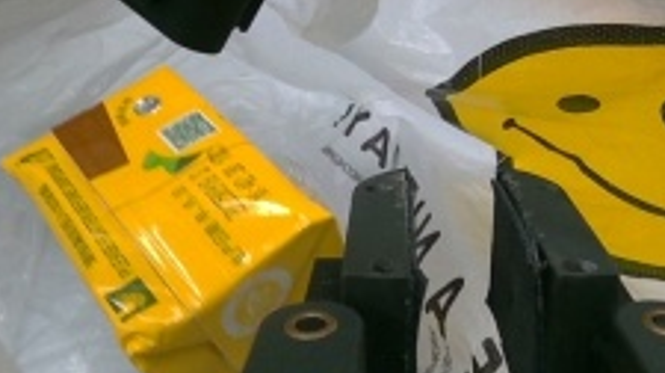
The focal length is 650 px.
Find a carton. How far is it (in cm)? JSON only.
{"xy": [172, 220], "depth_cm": 11.1}
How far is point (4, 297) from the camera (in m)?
0.244
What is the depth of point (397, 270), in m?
0.076
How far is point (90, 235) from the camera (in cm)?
11.1
